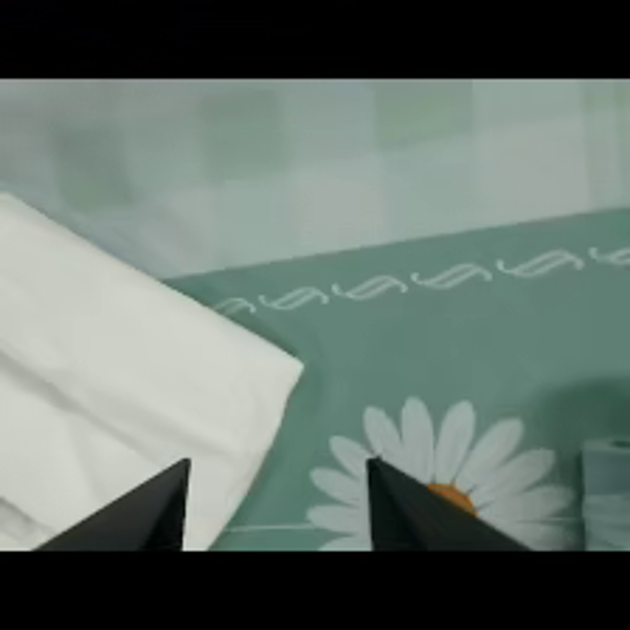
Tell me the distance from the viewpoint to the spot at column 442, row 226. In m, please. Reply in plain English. 0.281 meters, roughly.
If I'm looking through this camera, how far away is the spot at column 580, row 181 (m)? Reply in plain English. Somewhere near 0.265 meters.
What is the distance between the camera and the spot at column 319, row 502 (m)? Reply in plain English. It's roughly 0.313 meters from the lens.
